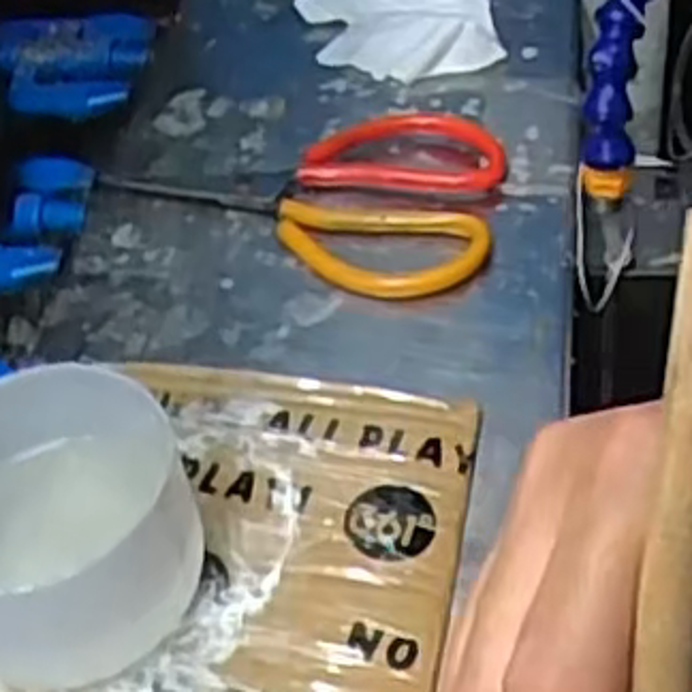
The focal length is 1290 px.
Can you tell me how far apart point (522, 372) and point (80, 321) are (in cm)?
20.5

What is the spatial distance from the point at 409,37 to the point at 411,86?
0.100 ft

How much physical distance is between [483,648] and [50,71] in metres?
0.638

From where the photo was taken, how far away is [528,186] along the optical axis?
2.070ft

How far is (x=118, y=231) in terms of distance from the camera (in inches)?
25.34

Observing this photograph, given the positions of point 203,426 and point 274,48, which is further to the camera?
point 274,48

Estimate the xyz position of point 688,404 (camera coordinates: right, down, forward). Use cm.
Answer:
(5.7, 1.0, 21.5)

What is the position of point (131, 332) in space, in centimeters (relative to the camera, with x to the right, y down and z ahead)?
(-9.7, -0.7, 59.5)

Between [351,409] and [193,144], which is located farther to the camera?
[193,144]

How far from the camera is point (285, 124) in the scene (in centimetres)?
69.7

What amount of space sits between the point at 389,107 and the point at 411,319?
0.542 ft

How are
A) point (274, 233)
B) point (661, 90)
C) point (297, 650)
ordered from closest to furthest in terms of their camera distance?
point (297, 650) → point (274, 233) → point (661, 90)

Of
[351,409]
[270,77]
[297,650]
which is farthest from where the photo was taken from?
[270,77]

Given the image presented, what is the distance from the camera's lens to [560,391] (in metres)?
0.551

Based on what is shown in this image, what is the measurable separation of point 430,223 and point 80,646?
0.863ft

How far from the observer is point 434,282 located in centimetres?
58.9

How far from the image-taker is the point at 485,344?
56.6cm

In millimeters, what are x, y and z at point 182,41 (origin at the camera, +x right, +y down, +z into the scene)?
(-98, -181, 760)

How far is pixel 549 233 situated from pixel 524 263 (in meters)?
0.023

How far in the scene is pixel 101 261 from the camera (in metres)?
0.634

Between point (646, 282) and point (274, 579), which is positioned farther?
point (646, 282)

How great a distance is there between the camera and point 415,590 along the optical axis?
0.479m

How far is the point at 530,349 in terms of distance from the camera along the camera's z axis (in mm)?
564
